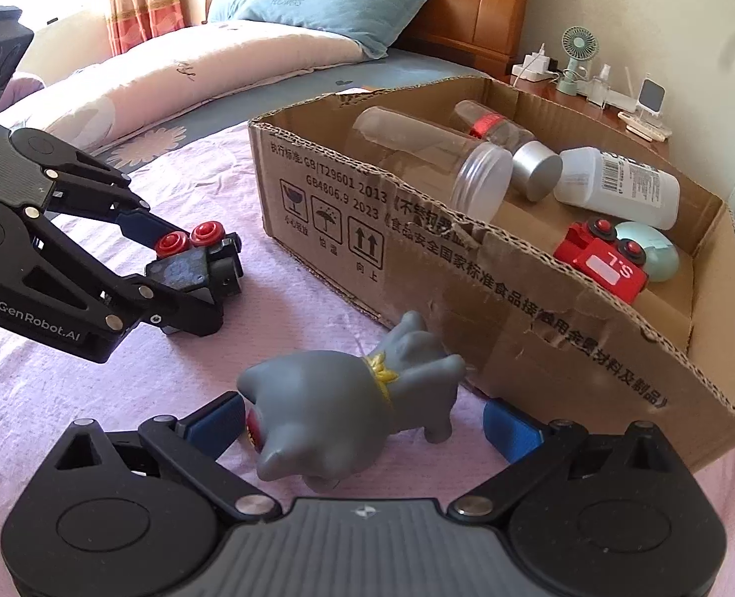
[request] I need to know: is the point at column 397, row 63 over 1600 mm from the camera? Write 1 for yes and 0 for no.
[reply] 0
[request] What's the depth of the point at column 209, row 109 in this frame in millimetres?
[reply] Around 590 mm.
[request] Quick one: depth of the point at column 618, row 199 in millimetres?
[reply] Around 194 mm.
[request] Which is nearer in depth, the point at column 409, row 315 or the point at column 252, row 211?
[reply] The point at column 409, row 315.
